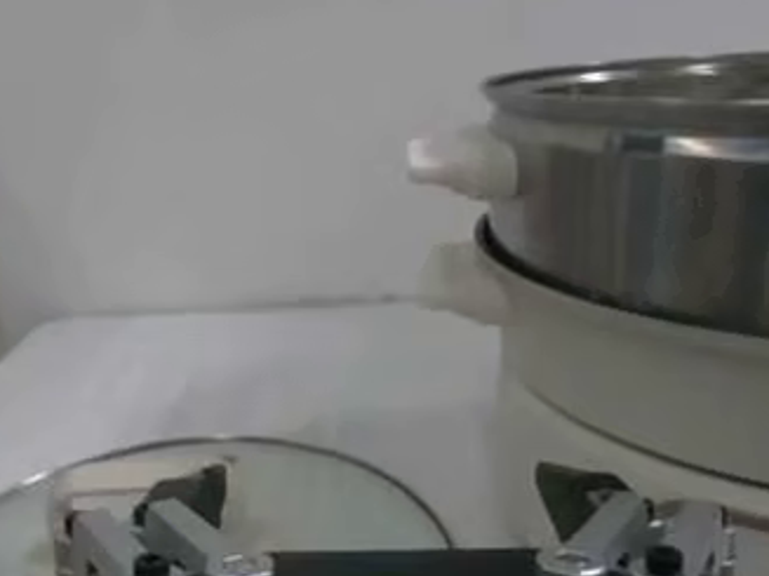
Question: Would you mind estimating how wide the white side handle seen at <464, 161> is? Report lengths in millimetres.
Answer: Approximately 45 millimetres.

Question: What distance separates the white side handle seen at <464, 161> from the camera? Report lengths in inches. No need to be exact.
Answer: Roughly 13 inches.

